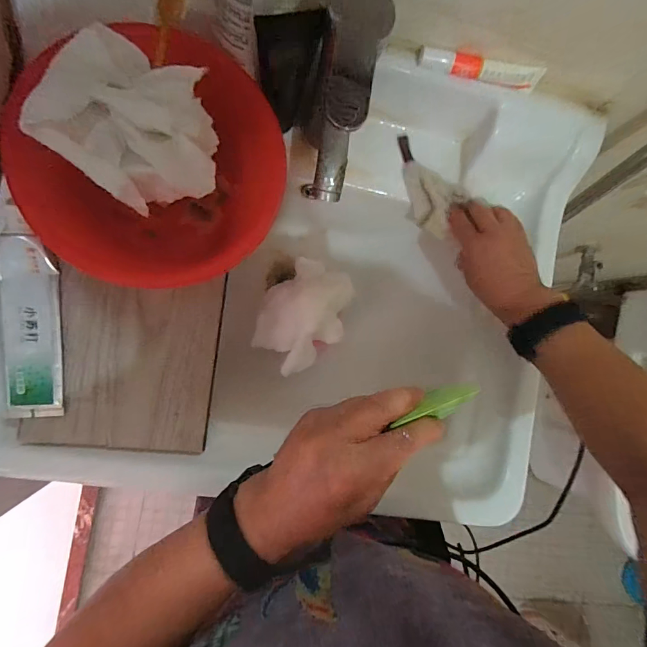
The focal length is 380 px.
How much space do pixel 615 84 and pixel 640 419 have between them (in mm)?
330

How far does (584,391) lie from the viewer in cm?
32.8

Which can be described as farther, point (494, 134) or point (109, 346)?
point (494, 134)

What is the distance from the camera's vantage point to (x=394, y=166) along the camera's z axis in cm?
46.4

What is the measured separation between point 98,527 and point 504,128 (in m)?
1.25

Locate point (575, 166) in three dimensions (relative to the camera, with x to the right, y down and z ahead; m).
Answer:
(0.287, -0.178, 0.434)

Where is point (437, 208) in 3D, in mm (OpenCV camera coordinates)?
(137, -138, 457)

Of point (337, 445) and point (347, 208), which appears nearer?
point (337, 445)

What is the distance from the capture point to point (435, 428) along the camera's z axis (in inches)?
9.52

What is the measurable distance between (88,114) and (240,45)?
6.04 inches

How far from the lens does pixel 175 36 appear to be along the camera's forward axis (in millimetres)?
331

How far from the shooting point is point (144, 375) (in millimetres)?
384

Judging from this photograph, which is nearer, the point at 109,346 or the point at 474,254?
the point at 109,346

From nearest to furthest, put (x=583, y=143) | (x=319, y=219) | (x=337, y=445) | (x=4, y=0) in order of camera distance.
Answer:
(x=337, y=445), (x=4, y=0), (x=583, y=143), (x=319, y=219)

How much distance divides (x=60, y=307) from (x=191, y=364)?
5.20 inches

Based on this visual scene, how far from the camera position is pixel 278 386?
497mm

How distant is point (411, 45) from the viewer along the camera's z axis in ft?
1.27

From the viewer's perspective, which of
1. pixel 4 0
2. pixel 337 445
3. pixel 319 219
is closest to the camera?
pixel 337 445

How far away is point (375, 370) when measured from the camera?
507 mm

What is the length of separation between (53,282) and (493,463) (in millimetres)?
505

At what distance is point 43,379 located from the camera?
36.0 centimetres

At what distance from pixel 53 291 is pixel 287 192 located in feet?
1.00

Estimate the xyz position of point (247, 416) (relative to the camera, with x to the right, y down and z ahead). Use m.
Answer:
(-0.095, 0.116, 0.476)
